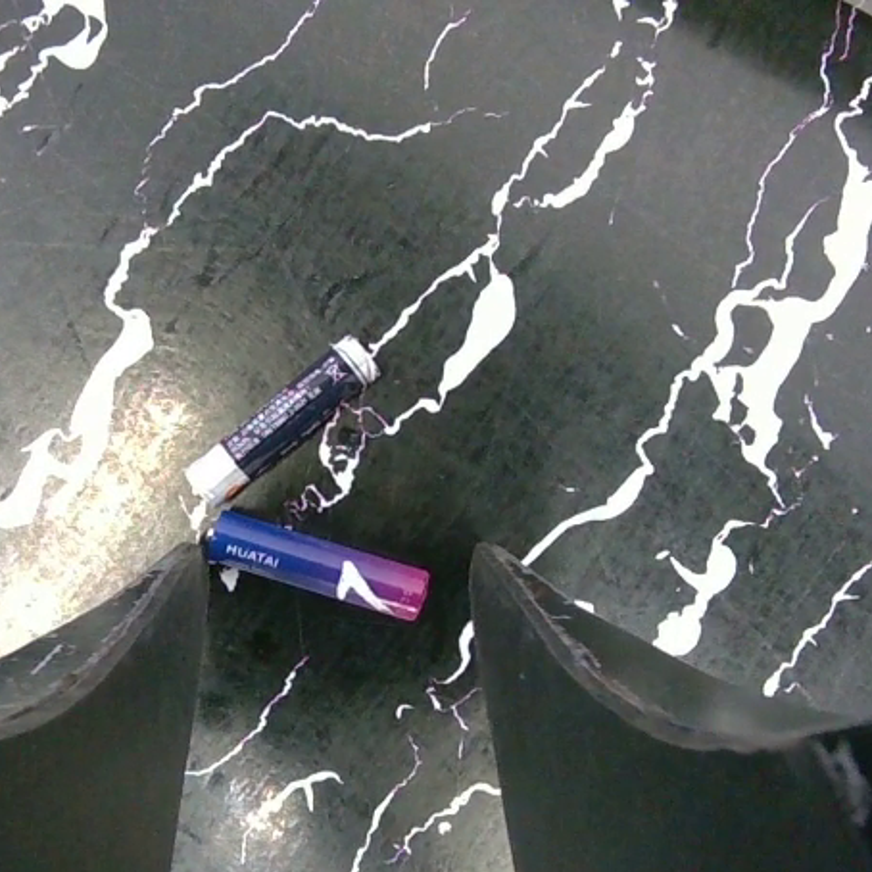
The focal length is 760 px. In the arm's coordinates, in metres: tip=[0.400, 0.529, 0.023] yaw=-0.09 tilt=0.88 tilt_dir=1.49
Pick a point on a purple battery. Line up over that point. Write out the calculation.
Purple battery: pixel (315, 563)
Going straight down, the gripper lands at: (342, 567)
Error right in the image: about -0.005 m
Error up in the image: about 0.002 m
Image right, in the arm's axes = (cos(yaw), sin(yaw)) = (cos(-0.09), sin(-0.09)) = (0.996, -0.090)
Image up, in the arm's axes = (-sin(yaw), cos(yaw)) = (0.090, 0.996)
Move = error right * image right + error up * image up = -0.005 * (0.996, -0.090) + 0.002 * (0.090, 0.996) = (-0.005, 0.002) m
Target = tip + move = (0.400, 0.529) + (-0.005, 0.002) = (0.395, 0.531) m
Length of the move = sqrt((-0.005)^2 + 0.002^2) = 0.005 m
Lined up to begin with (within 0.02 m)? 0.005 < 0.02, so yes
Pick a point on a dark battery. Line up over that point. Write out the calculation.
Dark battery: pixel (283, 419)
Going straight down, the gripper lands at: (342, 567)
Error right in the image: about -0.011 m
Error up in the image: about 0.029 m
Image right, in the arm's axes = (cos(yaw), sin(yaw)) = (cos(-0.09), sin(-0.09)) = (0.996, -0.090)
Image up, in the arm's axes = (-sin(yaw), cos(yaw)) = (0.090, 0.996)
Move = error right * image right + error up * image up = -0.011 * (0.996, -0.090) + 0.029 * (0.090, 0.996) = (-0.008, 0.030) m
Target = tip + move = (0.400, 0.529) + (-0.008, 0.030) = (0.392, 0.559) m
Length of the move = sqrt((-0.008)^2 + 0.030^2) = 0.031 m
Lined up to begin with (within 0.02 m)? 0.031 >= 0.02, so no
